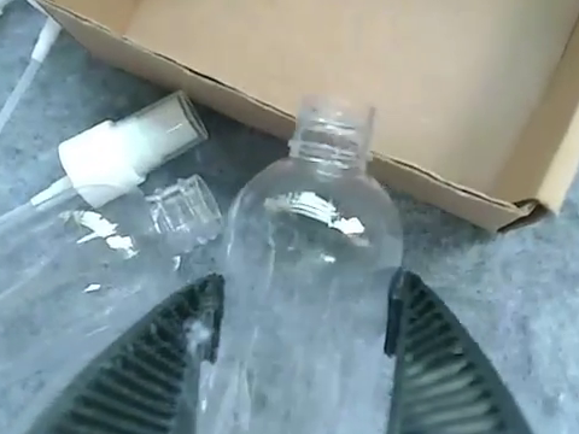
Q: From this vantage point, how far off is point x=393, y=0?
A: 17.8 centimeters
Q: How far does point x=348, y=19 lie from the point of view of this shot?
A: 17.8 centimeters
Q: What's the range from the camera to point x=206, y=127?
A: 17.8 centimeters
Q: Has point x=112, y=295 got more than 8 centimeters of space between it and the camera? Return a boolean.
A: True
